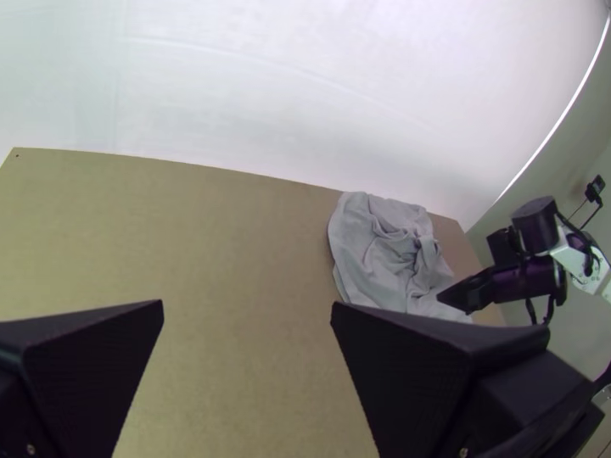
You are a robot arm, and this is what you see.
Q: Looking at this photo, would you say pixel (222,266) is nearer to the camera than pixel (383,431)?
A: No
Q: Which is the more distant of pixel (440,137) and pixel (210,421)?
A: pixel (440,137)
Q: From where the camera stands, is pixel (139,423) or pixel (347,397) closer?
A: pixel (139,423)
Q: I need to know: is pixel (82,92) over 200mm from the camera?
A: Yes
